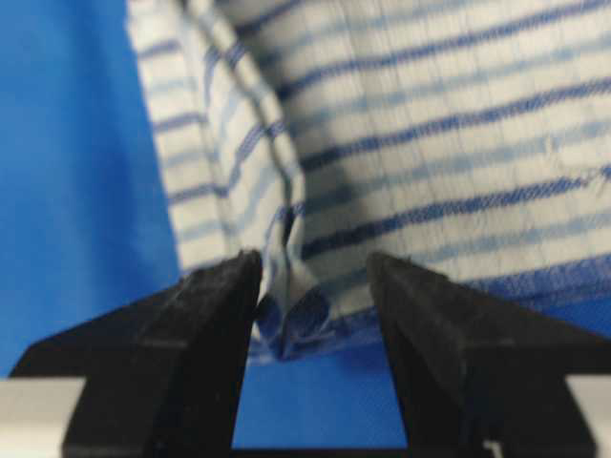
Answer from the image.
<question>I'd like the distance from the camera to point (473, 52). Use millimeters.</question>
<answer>208 mm</answer>
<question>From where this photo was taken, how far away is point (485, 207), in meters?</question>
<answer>0.200 m</answer>
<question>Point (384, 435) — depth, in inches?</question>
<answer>7.8 in</answer>
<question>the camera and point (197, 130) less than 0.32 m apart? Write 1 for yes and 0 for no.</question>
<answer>1</answer>
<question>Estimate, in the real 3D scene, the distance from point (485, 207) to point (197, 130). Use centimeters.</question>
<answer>10.0 cm</answer>
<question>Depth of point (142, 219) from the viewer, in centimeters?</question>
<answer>21.4 cm</answer>
